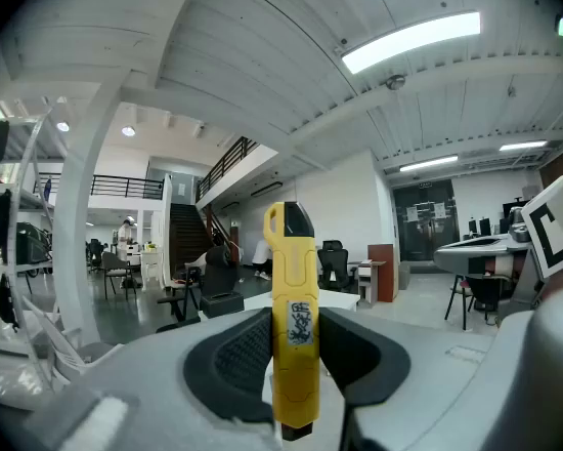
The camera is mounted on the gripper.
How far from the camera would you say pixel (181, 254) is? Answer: approx. 3.95 m
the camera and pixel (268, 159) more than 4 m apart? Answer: no
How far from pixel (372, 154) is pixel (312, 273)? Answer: approx. 3.38 m
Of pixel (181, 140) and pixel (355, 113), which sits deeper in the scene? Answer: pixel (181, 140)
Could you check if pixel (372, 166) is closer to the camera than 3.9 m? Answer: yes
